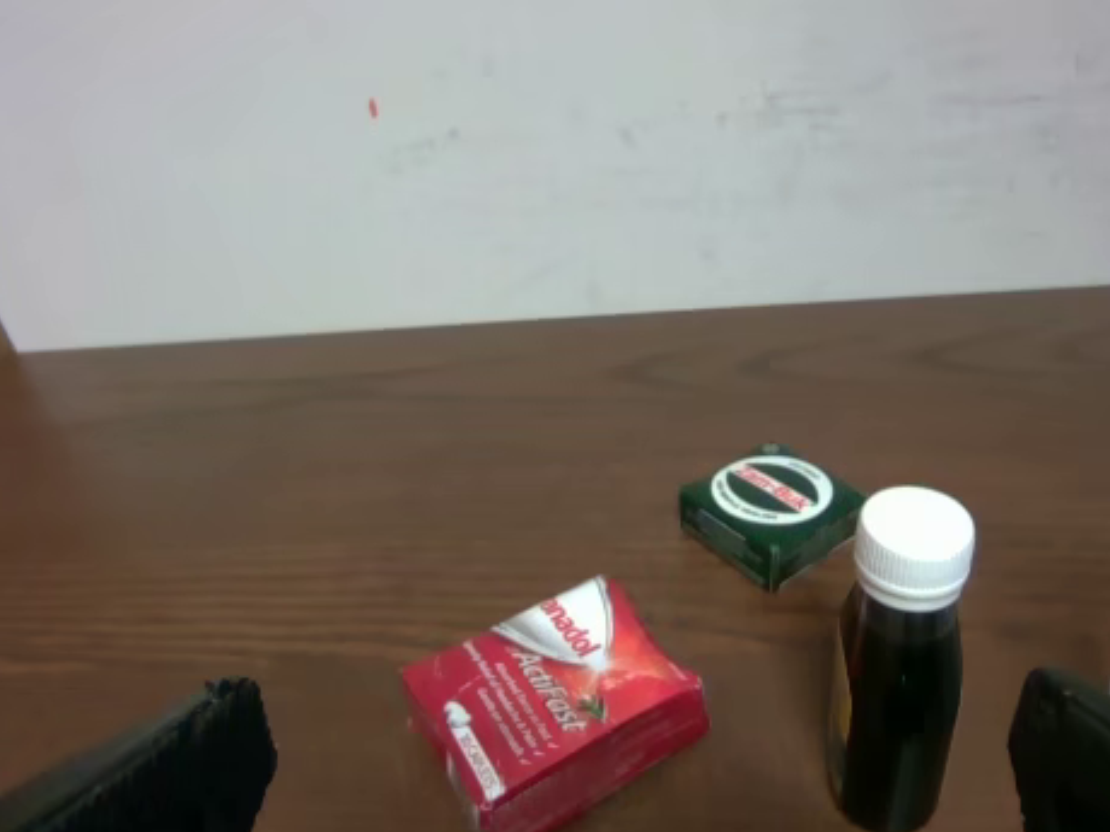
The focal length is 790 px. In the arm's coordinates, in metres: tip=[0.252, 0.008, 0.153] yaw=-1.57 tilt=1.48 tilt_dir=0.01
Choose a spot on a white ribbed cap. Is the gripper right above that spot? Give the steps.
White ribbed cap: at (913, 526)
Where the gripper would land: below the picture
Offset right in the picture ≈ 0.075 m
Offset up in the picture ≈ 0.101 m
Picture right, in the arm's axes = (cos(yaw), sin(yaw)) = (cos(-1.57), sin(-1.57)) = (0.001, -1.000)
Picture up, in the arm's axes = (-sin(yaw), cos(yaw)) = (1.000, 0.001)
Move = offset right × picture right + offset up × picture up = 0.075 × (0.001, -1.000) + 0.101 × (1.000, 0.001) = (0.101, -0.075) m
Target = tip + move = (0.252, 0.008) + (0.101, -0.075) = (0.353, -0.067) m
Distance to move = √(0.101² + (-0.075)²) = 0.126 m
Lined up (within 0.02 m)? 0.126 ≥ 0.02, so no
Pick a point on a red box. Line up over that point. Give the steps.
Red box: at (553, 702)
Where the gripper would land: below the picture
Offset right in the picture ≈ -0.030 m
Offset up in the picture ≈ 0.114 m
Picture right, in the arm's axes = (cos(yaw), sin(yaw)) = (cos(-1.57), sin(-1.57)) = (0.001, -1.000)
Picture up, in the arm's axes = (-sin(yaw), cos(yaw)) = (1.000, 0.001)
Move = offset right × picture right + offset up × picture up = -0.030 × (0.001, -1.000) + 0.114 × (1.000, 0.001) = (0.114, 0.030) m
Target = tip + move = (0.252, 0.008) + (0.114, 0.030) = (0.366, 0.038) m
Distance to move = √(0.114² + 0.030²) = 0.118 m
Lined up already (within 0.02 m)? 0.118 ≥ 0.02, so no
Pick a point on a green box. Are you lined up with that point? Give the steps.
Green box: at (768, 510)
Where the gripper would land: below the picture
Offset right in the picture ≈ 0.058 m
Offset up in the picture ≈ 0.224 m
Picture right, in the arm's axes = (cos(yaw), sin(yaw)) = (cos(-1.57), sin(-1.57)) = (0.001, -1.000)
Picture up, in the arm's axes = (-sin(yaw), cos(yaw)) = (1.000, 0.001)
Move = offset right × picture right + offset up × picture up = 0.058 × (0.001, -1.000) + 0.224 × (1.000, 0.001) = (0.224, -0.058) m
Target = tip + move = (0.252, 0.008) + (0.224, -0.058) = (0.476, -0.050) m
Distance to move = √(0.224² + (-0.058)²) = 0.231 m
Lined up (within 0.02 m)? 0.231 ≥ 0.02, so no
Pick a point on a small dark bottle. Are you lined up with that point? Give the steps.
Small dark bottle: at (896, 678)
Where the gripper would land: below the picture
Offset right in the picture ≈ 0.071 m
Offset up in the picture ≈ 0.087 m
Picture right, in the arm's axes = (cos(yaw), sin(yaw)) = (cos(-1.57), sin(-1.57)) = (0.001, -1.000)
Picture up, in the arm's axes = (-sin(yaw), cos(yaw)) = (1.000, 0.001)
Move = offset right × picture right + offset up × picture up = 0.071 × (0.001, -1.000) + 0.087 × (1.000, 0.001) = (0.087, -0.071) m
Target = tip + move = (0.252, 0.008) + (0.087, -0.071) = (0.339, -0.063) m
Distance to move = √(0.087² + (-0.071)²) = 0.112 m
Lined up (within 0.02 m)? 0.112 ≥ 0.02, so no
